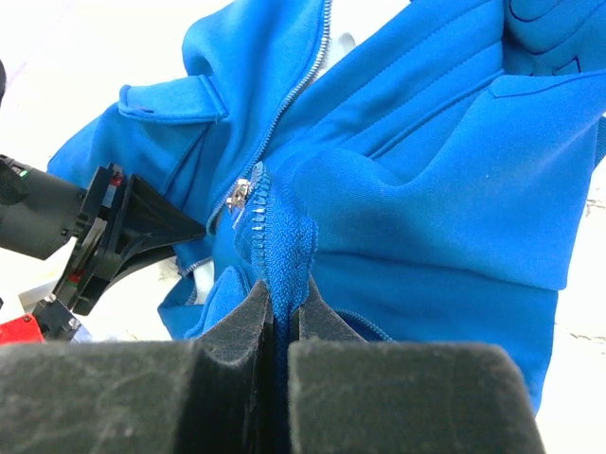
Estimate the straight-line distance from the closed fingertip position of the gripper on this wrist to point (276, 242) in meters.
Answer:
0.043

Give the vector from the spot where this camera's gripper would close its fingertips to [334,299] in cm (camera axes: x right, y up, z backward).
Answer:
(2.2, -2.1, -6.5)

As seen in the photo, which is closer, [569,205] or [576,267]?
[569,205]

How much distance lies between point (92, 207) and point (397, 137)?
0.679 feet

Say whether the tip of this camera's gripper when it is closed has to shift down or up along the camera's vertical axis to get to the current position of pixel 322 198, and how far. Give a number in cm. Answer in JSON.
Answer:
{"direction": "up", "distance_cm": 3.6}

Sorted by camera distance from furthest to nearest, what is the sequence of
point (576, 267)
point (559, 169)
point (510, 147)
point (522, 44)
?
point (576, 267)
point (522, 44)
point (559, 169)
point (510, 147)

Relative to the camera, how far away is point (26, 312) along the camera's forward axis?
0.615 feet

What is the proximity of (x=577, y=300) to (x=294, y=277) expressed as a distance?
0.235 metres

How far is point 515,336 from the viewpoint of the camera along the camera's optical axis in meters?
0.205

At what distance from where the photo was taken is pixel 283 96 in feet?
0.868

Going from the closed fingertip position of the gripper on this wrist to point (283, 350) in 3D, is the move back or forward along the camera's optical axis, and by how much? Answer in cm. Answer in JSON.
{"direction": "back", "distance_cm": 5.2}

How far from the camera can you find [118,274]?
276 mm

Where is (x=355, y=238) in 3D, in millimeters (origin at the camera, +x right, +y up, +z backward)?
(26, -5, -197)

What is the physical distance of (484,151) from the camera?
0.558 ft

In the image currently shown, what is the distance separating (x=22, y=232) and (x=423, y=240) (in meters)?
0.238

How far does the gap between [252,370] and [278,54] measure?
253 mm

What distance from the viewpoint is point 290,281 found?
10.6 centimetres

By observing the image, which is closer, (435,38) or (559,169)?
(559,169)

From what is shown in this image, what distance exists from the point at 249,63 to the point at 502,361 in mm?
276

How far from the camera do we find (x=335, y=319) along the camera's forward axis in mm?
93

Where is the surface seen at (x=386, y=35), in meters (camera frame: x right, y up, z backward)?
(0.051, 0.122, -0.231)

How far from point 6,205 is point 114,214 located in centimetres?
5.9

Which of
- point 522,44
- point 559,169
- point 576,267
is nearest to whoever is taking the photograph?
point 559,169

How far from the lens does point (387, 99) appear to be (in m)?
0.244

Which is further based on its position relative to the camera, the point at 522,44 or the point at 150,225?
the point at 150,225

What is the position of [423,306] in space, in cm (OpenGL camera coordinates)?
(6.6, -4.3, -20.7)

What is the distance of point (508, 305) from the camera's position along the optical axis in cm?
20.4
